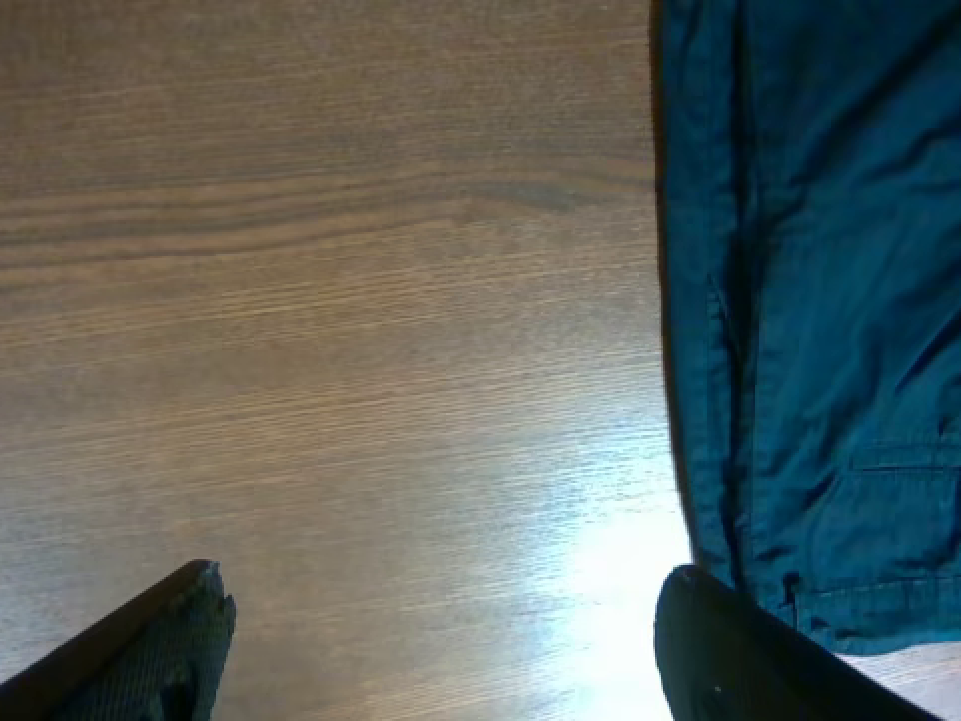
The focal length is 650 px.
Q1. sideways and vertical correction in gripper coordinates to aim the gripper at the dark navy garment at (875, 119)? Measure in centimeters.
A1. Right by 19.1 centimeters and up by 5.0 centimeters.

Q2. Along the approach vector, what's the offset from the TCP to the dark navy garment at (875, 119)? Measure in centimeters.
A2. 23.2 centimeters.

